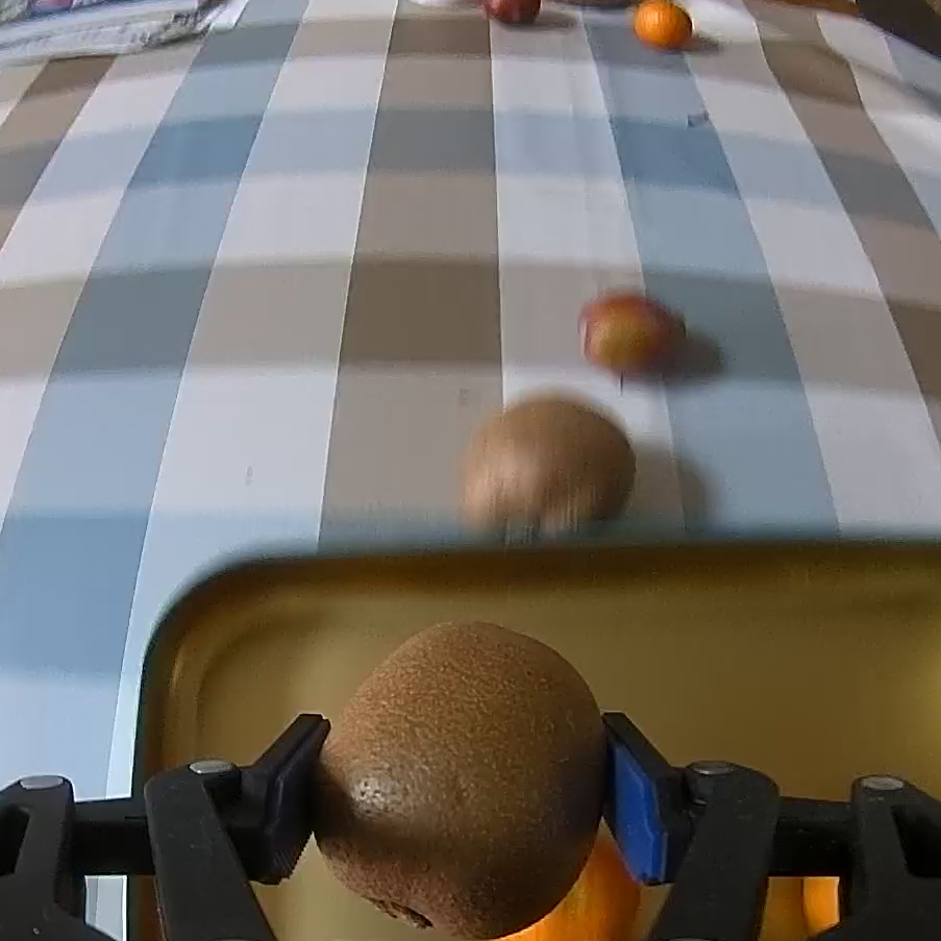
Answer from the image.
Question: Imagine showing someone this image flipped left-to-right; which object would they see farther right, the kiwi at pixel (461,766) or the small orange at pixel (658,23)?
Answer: the kiwi

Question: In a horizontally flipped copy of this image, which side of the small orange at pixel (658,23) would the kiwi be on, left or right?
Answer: right

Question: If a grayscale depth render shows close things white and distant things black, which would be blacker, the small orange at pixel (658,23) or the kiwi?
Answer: the small orange

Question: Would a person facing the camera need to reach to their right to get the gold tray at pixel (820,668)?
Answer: no

